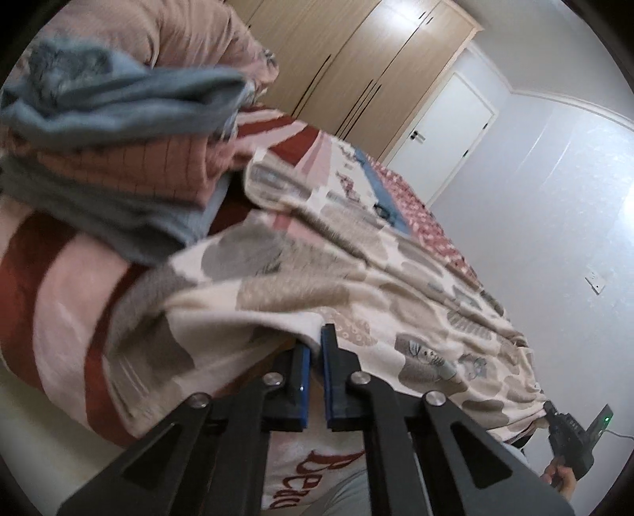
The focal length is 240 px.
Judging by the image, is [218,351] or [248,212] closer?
[218,351]

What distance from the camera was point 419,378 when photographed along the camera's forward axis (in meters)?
0.179

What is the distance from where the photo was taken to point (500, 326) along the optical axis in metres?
0.343

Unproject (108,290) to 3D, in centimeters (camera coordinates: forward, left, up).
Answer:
(11.5, 13.4, -1.5)

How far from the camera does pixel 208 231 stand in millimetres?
188

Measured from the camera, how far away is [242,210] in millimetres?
236

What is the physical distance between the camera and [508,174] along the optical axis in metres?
1.741

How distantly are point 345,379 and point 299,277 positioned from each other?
0.368 feet

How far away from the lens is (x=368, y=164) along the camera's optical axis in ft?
3.499

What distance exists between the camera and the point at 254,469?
40 millimetres

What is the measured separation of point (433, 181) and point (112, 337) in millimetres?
3251

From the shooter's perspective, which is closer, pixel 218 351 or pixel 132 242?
pixel 218 351

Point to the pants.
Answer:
[357,278]

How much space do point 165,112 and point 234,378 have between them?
15.3 cm

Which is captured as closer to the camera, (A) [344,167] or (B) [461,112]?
(A) [344,167]

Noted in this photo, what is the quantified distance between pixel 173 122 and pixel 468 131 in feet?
10.814

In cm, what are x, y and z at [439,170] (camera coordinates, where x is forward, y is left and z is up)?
(258.7, -154.6, 121.2)

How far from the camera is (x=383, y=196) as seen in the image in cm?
68.0
